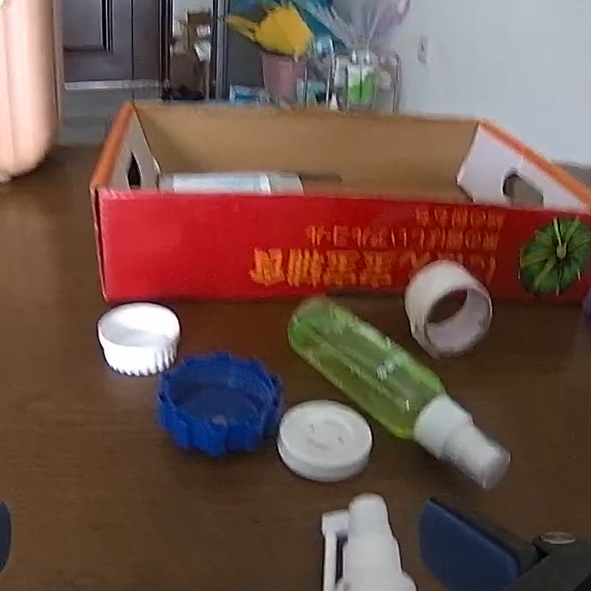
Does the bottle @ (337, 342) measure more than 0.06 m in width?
Nope.
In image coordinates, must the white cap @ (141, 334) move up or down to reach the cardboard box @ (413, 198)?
up
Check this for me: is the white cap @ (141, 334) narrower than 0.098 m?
Yep.
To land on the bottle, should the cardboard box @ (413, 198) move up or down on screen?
down
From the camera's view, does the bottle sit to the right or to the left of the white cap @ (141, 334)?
right
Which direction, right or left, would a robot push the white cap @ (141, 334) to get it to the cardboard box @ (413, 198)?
right
